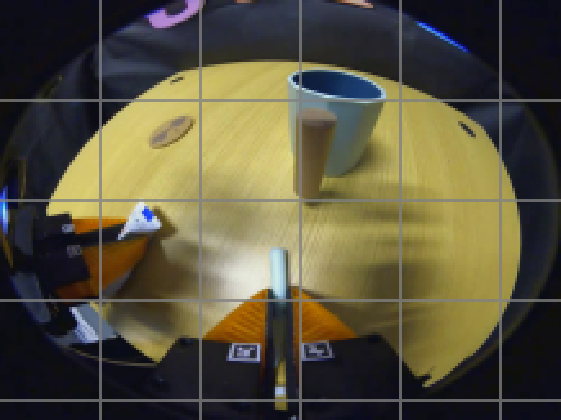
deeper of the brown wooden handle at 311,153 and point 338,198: point 338,198
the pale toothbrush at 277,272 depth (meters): 0.14
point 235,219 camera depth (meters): 0.17
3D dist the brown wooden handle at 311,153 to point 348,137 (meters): 0.05
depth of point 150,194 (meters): 0.19
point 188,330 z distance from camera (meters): 0.12
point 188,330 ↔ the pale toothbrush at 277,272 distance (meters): 0.11
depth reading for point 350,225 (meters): 0.16
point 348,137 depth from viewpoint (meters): 0.13
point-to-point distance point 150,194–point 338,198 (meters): 0.21
